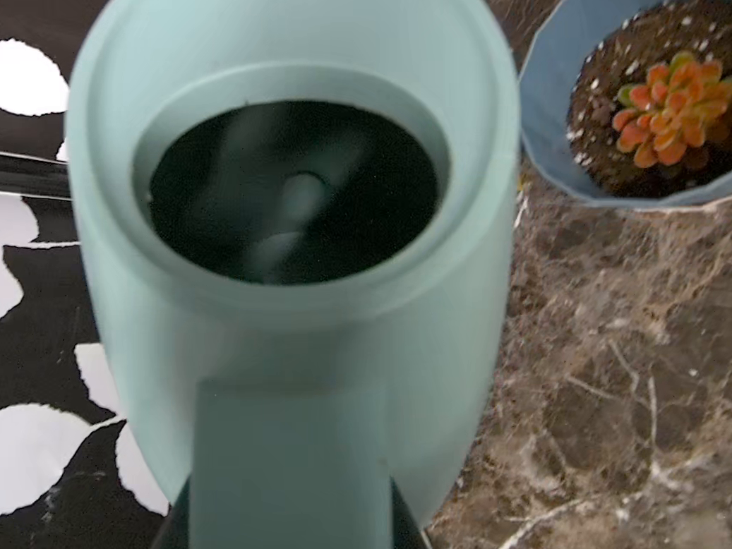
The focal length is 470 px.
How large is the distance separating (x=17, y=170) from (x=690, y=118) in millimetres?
623

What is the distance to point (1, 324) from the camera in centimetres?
41.5

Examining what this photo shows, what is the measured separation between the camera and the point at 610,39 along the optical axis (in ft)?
1.12

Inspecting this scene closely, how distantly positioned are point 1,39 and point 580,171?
0.53 m

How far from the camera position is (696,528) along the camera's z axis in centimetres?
38.0

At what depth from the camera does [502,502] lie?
0.47 m

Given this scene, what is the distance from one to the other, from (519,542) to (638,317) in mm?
212

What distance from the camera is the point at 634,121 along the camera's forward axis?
312 mm

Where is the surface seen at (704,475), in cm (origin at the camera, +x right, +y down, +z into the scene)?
(22.5, 12.5, 37.6)

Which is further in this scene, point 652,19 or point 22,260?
point 22,260

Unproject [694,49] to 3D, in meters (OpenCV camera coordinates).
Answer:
(0.196, -0.129, 0.309)

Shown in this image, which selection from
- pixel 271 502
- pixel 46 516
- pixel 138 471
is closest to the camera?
pixel 271 502

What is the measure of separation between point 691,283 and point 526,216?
12.8 centimetres

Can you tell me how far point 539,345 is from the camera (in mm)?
451

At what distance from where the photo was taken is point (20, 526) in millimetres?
349

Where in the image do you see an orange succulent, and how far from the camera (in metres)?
(679, 109), 0.294 metres

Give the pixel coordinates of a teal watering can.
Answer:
(291, 3)

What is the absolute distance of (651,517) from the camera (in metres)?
0.40

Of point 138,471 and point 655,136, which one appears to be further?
point 138,471
